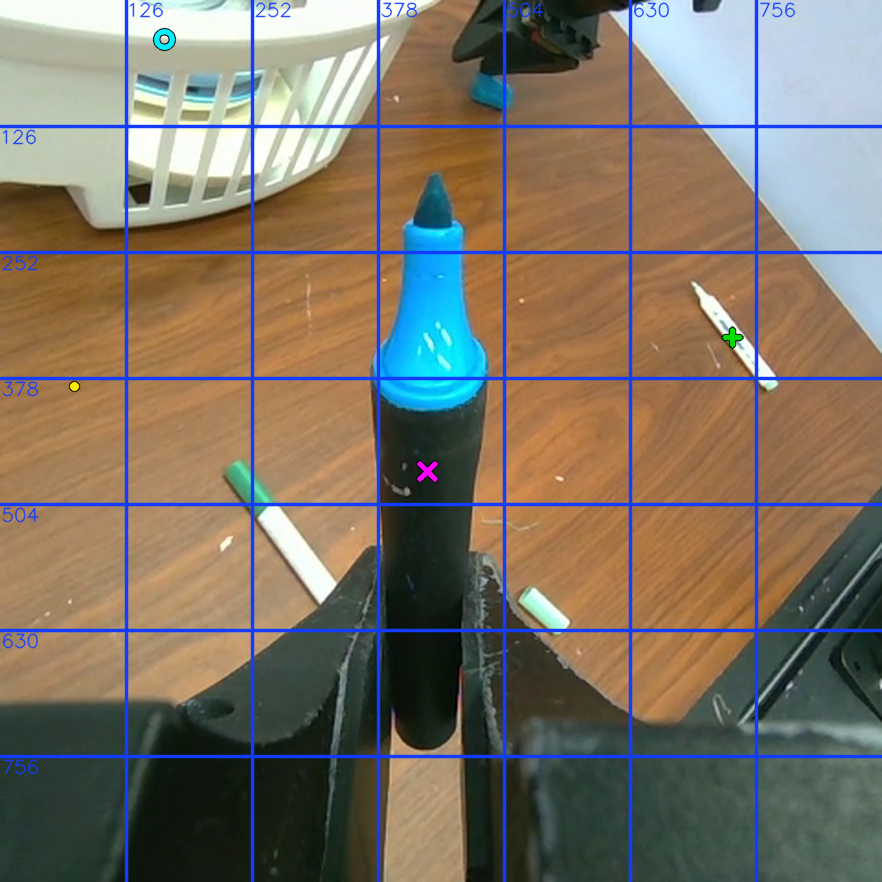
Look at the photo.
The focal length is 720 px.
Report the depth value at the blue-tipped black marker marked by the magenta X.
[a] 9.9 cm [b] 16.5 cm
a
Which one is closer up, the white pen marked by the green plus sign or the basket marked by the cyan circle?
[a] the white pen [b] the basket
b
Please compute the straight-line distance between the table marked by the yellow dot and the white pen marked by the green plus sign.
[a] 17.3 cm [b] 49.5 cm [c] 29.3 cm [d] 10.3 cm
b
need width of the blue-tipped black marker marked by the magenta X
1.4 cm
